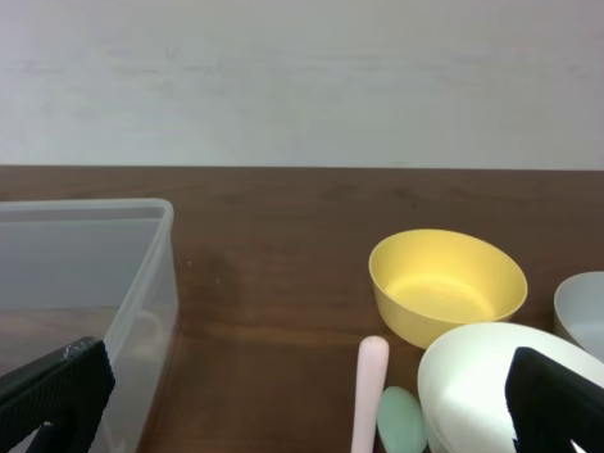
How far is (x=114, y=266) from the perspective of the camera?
34.4 cm

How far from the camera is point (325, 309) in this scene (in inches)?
14.00

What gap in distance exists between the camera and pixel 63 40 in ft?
1.76

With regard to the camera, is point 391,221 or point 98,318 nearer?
point 98,318

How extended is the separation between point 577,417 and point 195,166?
598 mm

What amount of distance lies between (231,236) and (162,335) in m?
0.17

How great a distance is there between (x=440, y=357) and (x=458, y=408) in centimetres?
3.9

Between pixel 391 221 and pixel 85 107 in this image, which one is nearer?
pixel 391 221

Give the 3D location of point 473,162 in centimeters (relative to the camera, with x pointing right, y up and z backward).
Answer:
(24.4, 9.1, -58.8)

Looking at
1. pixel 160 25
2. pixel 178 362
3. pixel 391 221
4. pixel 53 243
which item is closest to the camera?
pixel 178 362

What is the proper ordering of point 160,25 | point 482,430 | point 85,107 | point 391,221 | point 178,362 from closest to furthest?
point 482,430
point 178,362
point 391,221
point 160,25
point 85,107

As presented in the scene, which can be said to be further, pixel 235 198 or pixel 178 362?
pixel 235 198

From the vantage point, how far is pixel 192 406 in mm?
278

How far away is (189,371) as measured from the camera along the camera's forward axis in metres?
0.30

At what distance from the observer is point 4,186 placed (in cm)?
57.5

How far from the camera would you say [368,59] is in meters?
0.53

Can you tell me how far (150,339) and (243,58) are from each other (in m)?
0.39

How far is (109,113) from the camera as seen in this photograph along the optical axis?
584 millimetres

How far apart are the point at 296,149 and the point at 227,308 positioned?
30.2 cm

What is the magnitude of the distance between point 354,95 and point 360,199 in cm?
14.2

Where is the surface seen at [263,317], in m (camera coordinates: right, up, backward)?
(-0.032, -0.076, -0.349)

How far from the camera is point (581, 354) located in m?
0.25

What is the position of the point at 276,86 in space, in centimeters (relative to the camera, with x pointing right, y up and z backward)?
(-3.4, 18.5, -55.0)
